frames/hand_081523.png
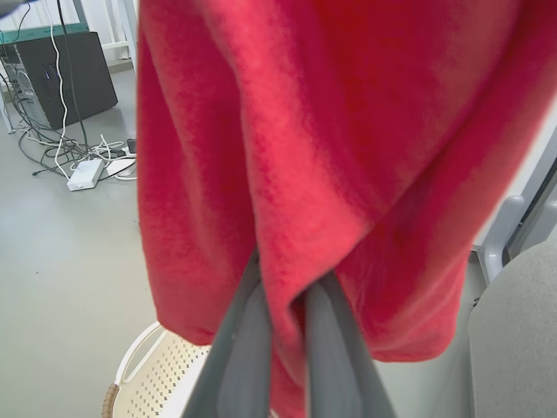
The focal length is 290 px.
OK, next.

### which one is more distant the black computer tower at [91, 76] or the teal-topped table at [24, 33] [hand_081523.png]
the black computer tower

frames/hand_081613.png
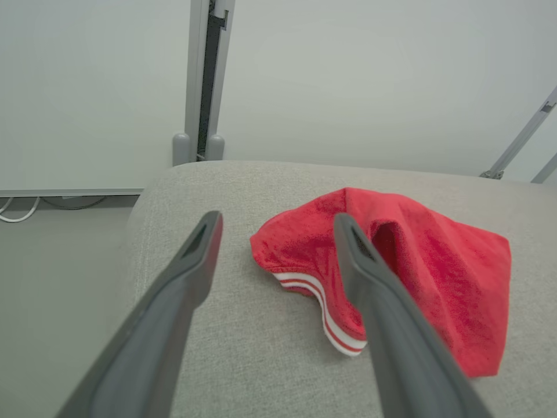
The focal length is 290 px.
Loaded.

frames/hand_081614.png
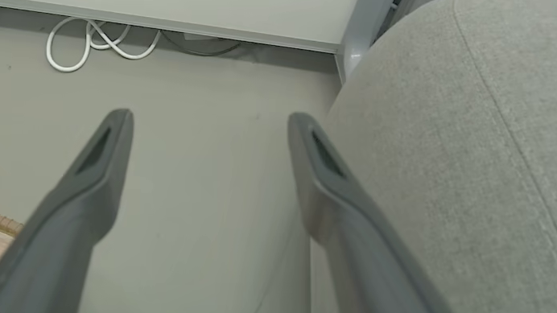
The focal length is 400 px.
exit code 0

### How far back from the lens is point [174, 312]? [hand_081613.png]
69 mm

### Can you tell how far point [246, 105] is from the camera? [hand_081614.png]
657 mm

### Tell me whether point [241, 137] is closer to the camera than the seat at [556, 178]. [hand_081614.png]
nope

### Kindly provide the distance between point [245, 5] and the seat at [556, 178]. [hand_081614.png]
523 mm

